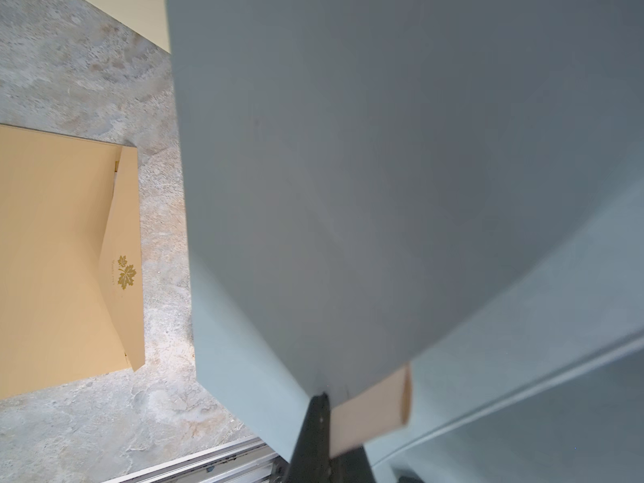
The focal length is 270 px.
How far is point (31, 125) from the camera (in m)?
0.216
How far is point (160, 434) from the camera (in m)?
0.338
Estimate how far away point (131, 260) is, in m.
0.278
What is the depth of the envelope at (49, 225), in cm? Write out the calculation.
Real span ≈ 21.8 cm
Opposite edges: (46, 133), (56, 384)
Span in pixels = √((56 − 46)² + (384 − 133)²) = 251 px
Distance from the camera = focal length × real span / span in pixels = 270 × 21.8 / 251 = 23.5 cm
